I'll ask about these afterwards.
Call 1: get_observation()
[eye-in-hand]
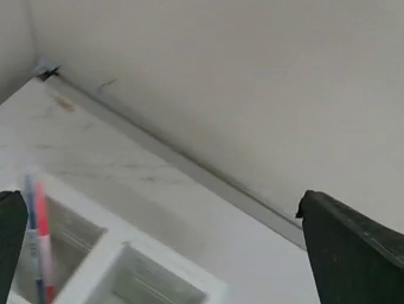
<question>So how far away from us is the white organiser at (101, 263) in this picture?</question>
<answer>13.7 inches</answer>
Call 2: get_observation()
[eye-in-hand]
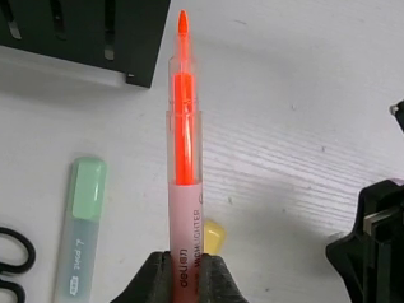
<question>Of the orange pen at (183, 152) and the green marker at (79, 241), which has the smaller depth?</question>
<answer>The orange pen</answer>
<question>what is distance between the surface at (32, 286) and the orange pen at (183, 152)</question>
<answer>9.9 inches</answer>
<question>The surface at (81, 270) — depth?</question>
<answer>13.5 inches</answer>
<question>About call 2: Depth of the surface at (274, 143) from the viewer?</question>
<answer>15.7 inches</answer>
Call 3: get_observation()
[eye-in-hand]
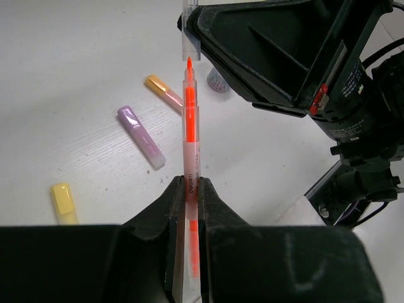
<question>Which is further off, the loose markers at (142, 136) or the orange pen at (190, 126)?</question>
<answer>The loose markers</answer>
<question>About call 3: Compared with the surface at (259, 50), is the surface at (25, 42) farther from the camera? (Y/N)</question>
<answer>Y</answer>
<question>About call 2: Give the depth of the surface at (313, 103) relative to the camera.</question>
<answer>16.3 inches</answer>
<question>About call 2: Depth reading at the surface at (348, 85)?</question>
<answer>16.7 inches</answer>
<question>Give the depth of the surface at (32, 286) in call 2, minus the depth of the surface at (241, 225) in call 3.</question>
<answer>10.3 inches</answer>
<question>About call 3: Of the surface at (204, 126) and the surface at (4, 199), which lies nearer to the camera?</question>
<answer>The surface at (4, 199)</answer>
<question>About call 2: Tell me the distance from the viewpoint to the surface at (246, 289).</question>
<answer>14.4 inches</answer>
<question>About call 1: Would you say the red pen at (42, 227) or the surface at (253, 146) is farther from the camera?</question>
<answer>The surface at (253, 146)</answer>
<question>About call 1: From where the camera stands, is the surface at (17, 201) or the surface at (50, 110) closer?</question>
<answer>The surface at (17, 201)</answer>
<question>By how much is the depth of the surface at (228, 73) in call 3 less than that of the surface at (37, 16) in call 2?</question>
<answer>6.2 inches</answer>
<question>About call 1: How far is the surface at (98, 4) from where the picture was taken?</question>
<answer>18.9 inches</answer>
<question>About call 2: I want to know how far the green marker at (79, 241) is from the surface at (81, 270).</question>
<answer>0.8 inches</answer>
